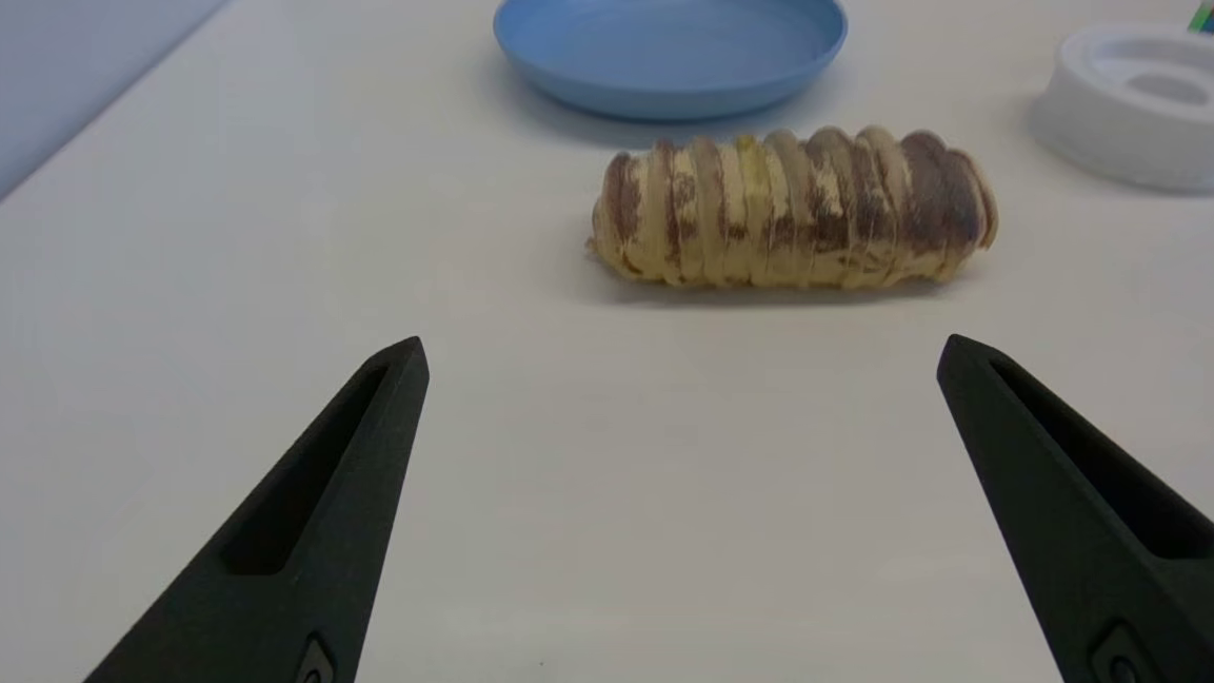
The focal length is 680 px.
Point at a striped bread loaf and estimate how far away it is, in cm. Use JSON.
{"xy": [794, 209], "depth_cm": 23.9}
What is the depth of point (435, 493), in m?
0.200
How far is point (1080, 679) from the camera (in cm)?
8.3
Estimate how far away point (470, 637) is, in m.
0.170
